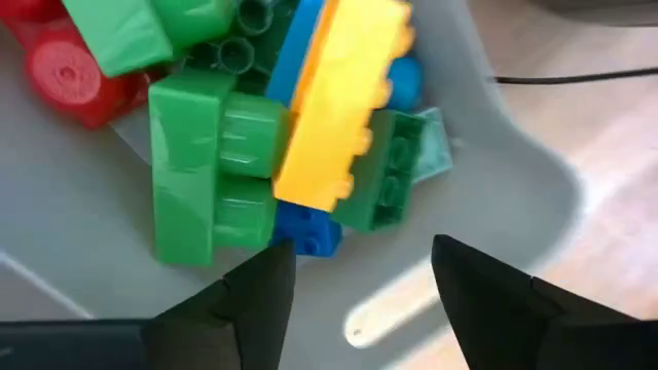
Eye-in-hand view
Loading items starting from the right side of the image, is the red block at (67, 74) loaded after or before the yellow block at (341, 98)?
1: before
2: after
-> 2
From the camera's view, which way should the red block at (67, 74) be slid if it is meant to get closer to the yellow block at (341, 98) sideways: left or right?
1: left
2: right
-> 2
